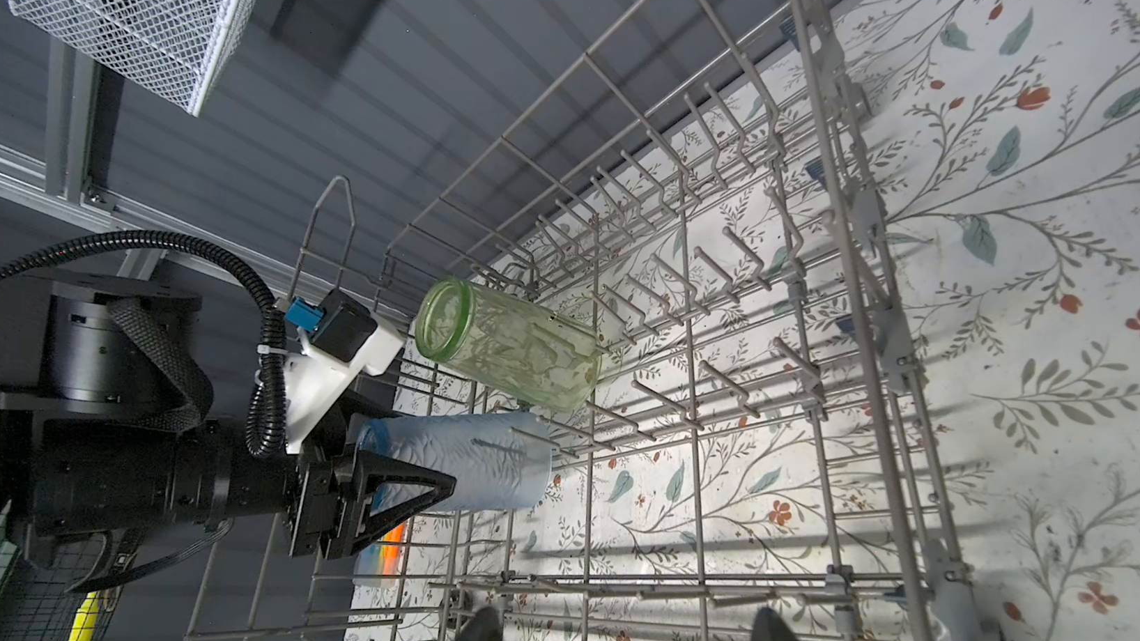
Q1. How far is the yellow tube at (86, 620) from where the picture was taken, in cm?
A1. approximately 47.3 cm

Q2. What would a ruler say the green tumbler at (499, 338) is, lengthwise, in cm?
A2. approximately 15.4 cm

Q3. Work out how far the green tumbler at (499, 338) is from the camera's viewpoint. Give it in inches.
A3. approximately 13.5 in

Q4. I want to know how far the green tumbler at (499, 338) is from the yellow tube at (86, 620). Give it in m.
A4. approximately 0.539 m

